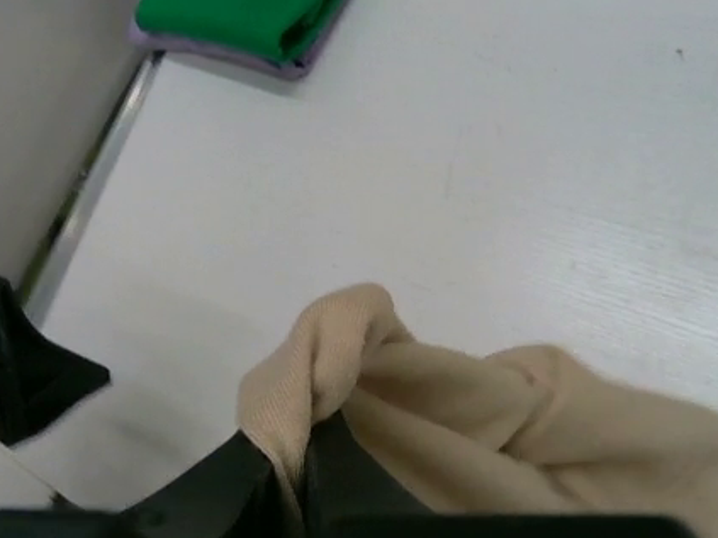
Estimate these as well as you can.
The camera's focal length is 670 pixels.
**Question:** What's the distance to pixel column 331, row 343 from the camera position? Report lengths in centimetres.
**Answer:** 12.9 centimetres.

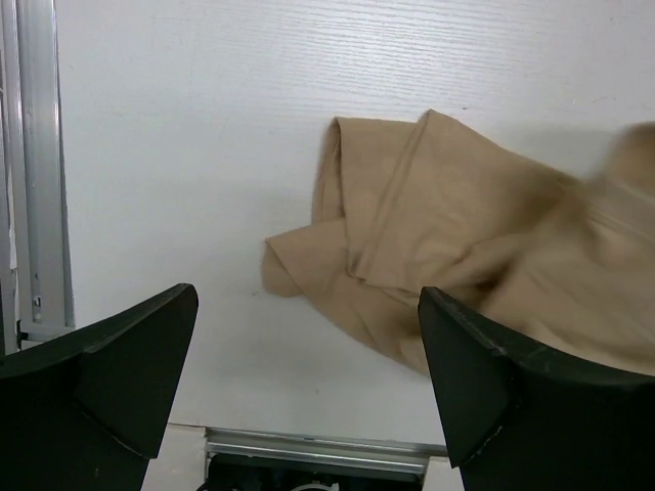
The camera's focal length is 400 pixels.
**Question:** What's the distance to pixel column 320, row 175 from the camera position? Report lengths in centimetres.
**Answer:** 31.1 centimetres.

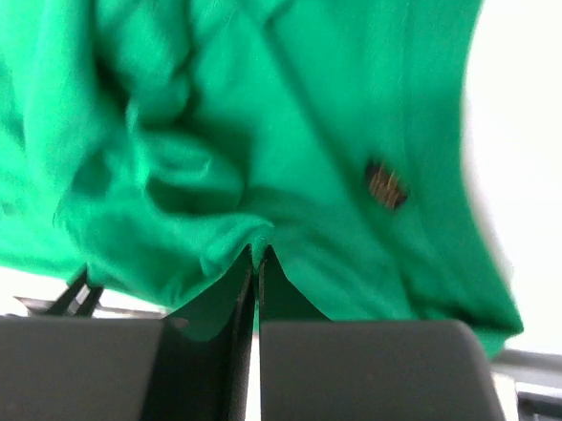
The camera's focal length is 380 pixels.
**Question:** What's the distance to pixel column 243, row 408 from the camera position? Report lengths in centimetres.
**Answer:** 7.0 centimetres.

